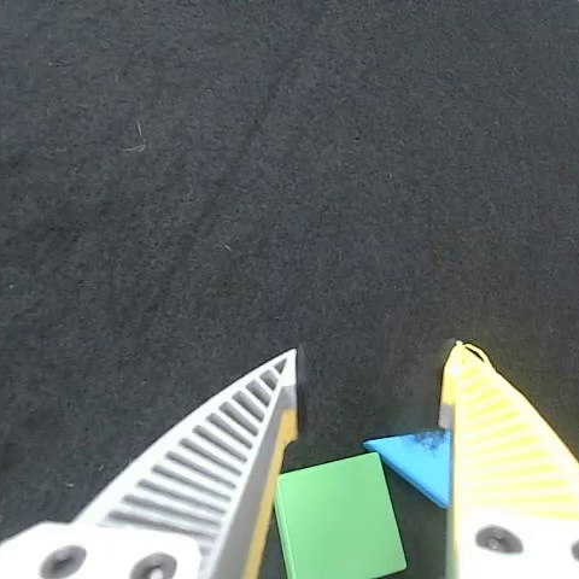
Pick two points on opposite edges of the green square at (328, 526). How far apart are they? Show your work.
Actual size ~ 3.5 cm
Opposite edges: (282, 537), (392, 511)
Size in the image = sqrt((392 - 282)**2 + (537 - 511)**2) = 113 px
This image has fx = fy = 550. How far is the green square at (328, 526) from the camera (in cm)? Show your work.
Distance from the camera = focal length * actual size / size in the image = 550 * 3.5 / 113 = 17.0 cm
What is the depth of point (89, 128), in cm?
20.6
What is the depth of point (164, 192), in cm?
20.3
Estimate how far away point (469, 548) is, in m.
0.072
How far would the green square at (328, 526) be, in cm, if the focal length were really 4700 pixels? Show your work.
Distance from the camera = focal length * actual size / size in the image = 4700 * 3.5 / 113 = 145.6 cm
